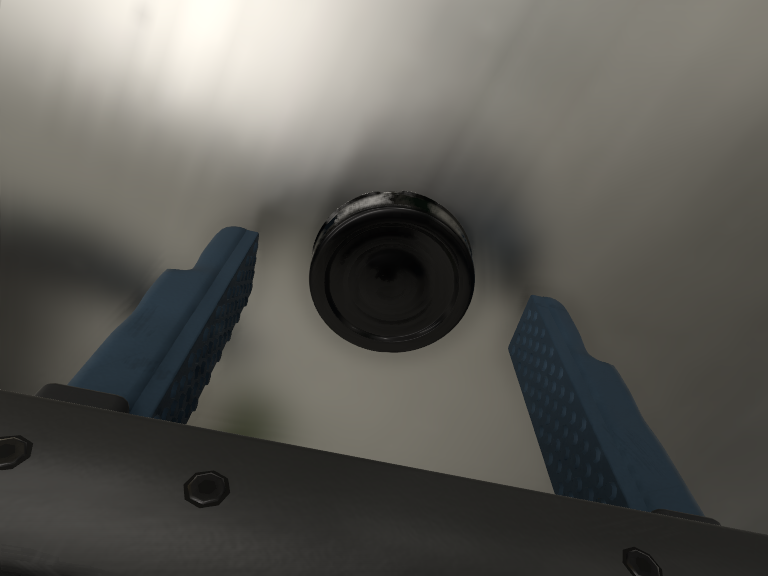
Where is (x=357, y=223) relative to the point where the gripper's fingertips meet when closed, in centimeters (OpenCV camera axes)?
(-0.9, -1.9, -0.7)

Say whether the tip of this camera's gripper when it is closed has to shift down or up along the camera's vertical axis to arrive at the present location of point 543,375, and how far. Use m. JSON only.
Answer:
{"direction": "down", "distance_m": 0.020}

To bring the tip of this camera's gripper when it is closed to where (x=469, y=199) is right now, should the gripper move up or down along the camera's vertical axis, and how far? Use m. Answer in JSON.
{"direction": "up", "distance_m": 0.027}

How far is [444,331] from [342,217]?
0.154 ft

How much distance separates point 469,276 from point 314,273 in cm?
4.5

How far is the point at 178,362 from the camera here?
0.092m

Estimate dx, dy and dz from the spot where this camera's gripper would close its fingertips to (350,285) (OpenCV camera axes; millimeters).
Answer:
(-12, -2, 4)

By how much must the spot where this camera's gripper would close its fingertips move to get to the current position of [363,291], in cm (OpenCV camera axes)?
(-0.8, 0.0, 0.4)

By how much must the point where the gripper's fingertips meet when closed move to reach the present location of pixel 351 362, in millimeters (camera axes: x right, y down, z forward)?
(-13, 25, 31)

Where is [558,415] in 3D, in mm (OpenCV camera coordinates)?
(39, 28, 118)

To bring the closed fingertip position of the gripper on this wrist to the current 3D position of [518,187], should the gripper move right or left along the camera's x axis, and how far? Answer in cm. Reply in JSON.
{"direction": "right", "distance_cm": 3.7}

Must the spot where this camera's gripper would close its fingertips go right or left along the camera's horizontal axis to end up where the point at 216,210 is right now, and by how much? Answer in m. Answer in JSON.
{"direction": "left", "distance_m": 0.052}

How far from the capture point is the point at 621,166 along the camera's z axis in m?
0.150

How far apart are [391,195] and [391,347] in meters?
0.047

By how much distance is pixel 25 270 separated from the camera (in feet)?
0.553

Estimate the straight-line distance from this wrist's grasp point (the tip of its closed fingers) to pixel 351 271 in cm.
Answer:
1.3

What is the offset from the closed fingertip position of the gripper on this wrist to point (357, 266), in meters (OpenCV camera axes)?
(-0.010, -0.008, 0.001)

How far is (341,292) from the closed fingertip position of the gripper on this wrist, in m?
0.015

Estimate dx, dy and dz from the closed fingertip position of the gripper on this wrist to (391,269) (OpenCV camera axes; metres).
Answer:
(0.000, -0.007, 0.000)

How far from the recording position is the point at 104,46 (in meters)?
0.137
